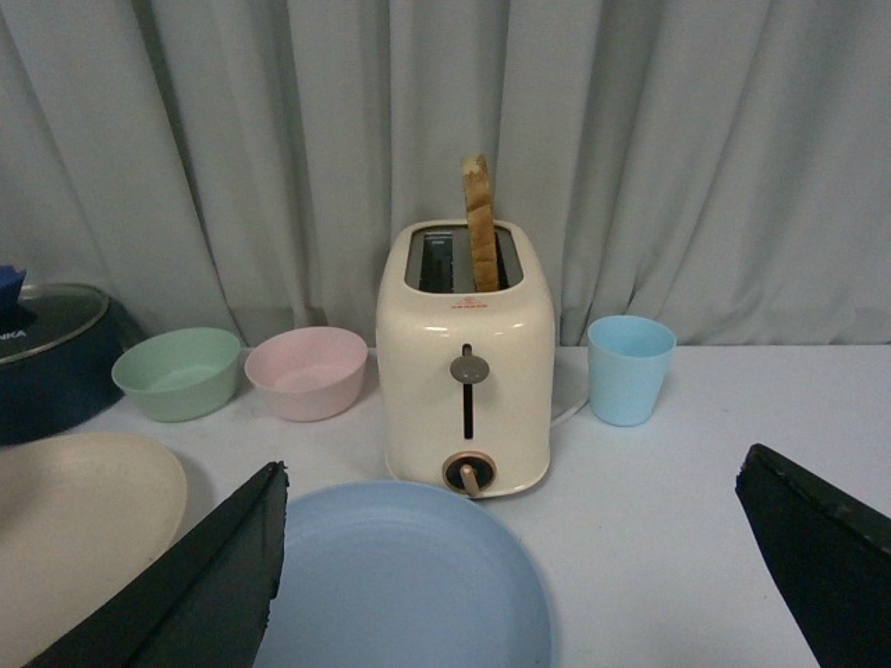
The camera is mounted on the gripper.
> If the gripper must avoid moving toward the blue cup, should it shift right or left in the camera image?
left
> If one person said the toaster is left of the blue cup and another said the blue cup is left of the toaster, which claim would be right, the first claim or the second claim?
the first claim
